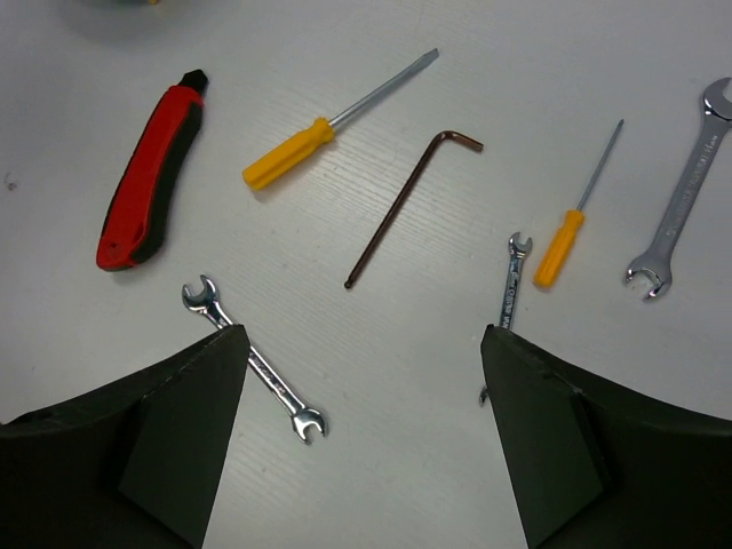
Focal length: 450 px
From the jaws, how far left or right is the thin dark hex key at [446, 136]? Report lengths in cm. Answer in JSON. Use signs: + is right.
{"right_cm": 5.5}

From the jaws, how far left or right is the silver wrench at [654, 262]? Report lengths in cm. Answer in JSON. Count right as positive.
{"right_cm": 17.0}

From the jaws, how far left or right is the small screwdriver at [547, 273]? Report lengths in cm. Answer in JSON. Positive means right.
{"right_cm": 10.8}

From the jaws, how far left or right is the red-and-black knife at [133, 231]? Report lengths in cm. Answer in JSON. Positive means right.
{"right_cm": -15.3}

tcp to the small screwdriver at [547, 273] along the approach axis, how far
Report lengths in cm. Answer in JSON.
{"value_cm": 9.1}

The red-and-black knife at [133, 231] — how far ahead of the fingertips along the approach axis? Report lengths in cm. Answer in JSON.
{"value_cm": 13.2}

